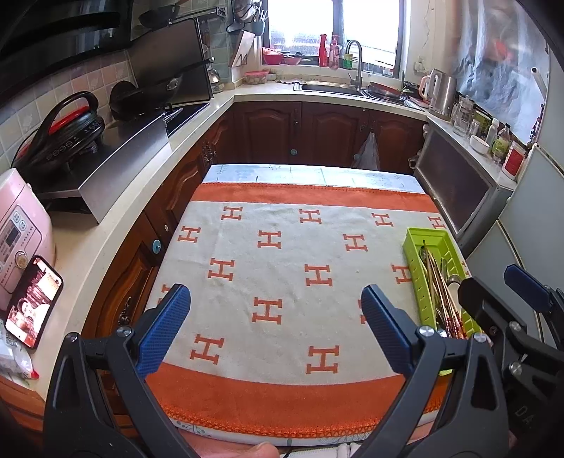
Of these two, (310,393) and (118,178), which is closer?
(310,393)

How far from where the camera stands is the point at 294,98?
96.4 cm

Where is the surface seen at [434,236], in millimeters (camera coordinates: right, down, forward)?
(356, 35, 392)

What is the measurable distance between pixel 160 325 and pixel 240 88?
132.9cm

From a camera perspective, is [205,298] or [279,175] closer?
[205,298]

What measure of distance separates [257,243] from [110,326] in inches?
14.43

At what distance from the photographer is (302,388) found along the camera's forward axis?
0.237 metres

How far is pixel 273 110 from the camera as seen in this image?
1017 millimetres

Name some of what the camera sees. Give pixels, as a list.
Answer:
- pink rice cooker [18,233]
- phone [34,299]

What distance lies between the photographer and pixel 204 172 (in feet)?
2.541

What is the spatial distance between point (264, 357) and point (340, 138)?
1.116 m

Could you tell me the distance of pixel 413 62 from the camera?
3.433ft

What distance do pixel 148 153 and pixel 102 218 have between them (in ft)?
0.735

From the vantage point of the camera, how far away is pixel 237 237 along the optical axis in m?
0.436

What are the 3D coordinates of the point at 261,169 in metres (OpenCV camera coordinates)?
(-0.045, -0.152, 0.620)

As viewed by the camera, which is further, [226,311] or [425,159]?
[425,159]

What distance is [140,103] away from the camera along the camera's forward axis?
0.592 meters

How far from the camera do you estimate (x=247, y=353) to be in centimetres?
27.6
